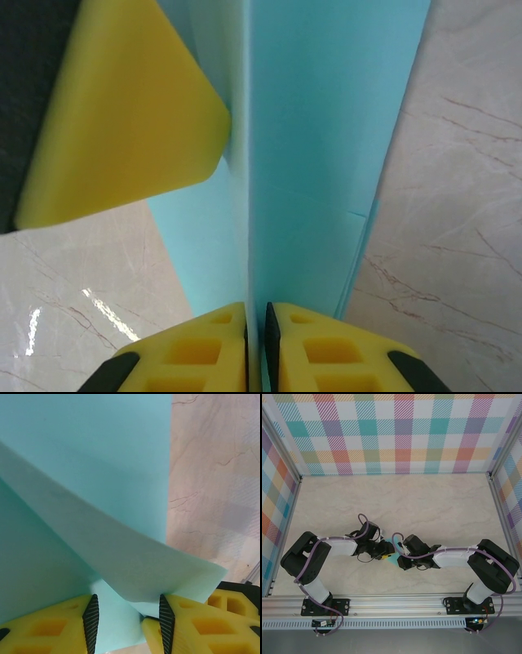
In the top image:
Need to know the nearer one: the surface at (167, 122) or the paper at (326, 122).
Should be the surface at (167, 122).

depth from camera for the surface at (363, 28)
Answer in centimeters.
Close to 8.2cm.

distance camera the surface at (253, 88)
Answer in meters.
It's roughly 0.093m from the lens.

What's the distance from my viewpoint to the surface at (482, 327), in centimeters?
About 7.3cm.

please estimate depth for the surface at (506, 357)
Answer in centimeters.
Roughly 7.1cm.

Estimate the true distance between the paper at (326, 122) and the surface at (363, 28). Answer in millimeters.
Around 26mm.

